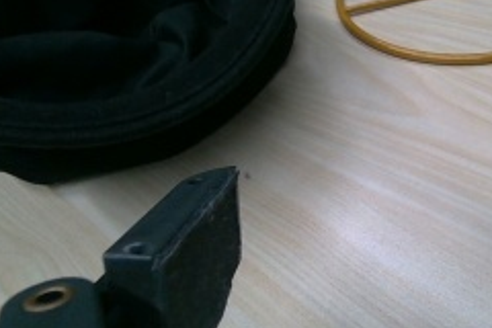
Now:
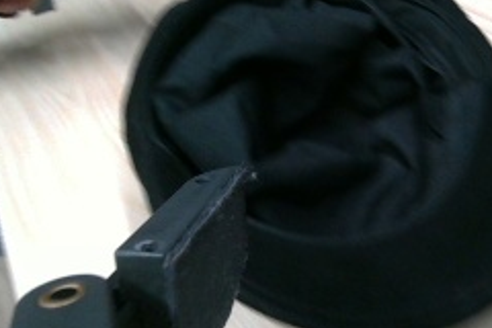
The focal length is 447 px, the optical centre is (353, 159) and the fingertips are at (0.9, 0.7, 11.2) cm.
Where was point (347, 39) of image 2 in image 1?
out of view
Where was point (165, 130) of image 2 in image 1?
out of view
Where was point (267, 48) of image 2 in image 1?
out of view
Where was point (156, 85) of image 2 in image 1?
out of view
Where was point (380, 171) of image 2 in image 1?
[158, 54]
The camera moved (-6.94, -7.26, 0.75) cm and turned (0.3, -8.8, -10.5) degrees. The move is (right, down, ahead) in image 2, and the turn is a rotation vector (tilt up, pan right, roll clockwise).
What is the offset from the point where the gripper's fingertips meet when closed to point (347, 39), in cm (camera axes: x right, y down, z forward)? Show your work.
Match in image 1: out of view, so can't triangulate
Estimated depth ≈ 24.3 cm
Right of the camera = (x - centre x) × depth / focal length = (347 - 353) × 24.3 / 447 = -0.3 cm
Down from the camera = (y - centre y) × depth / focal length = (39 - 159) × 24.3 / 447 = -6.5 cm
From the fingertips = (right, down, depth) - fingertips = (-0.3, -6.5, 24.3) - (0.9, 0.7, 11.2) = (-1.2, -7.2, 13.1) cm
Would closing now pinch that exact spot? no
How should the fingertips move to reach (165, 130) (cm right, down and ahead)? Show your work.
Match in image 1: out of view, so can't triangulate
Estimated depth ≈ 20.7 cm
Right of the camera = (x - centre x) × depth / focal length = (165 - 353) × 20.7 / 447 = -8.7 cm
Down from the camera = (y - centre y) × depth / focal length = (130 - 159) × 20.7 / 447 = -1.3 cm
From the fingertips = (right, down, depth) - fingertips = (-8.7, -1.3, 20.7) - (0.9, 0.7, 11.2) = (-9.6, -2.0, 9.5) cm
Would closing now pinch that exact spot? no
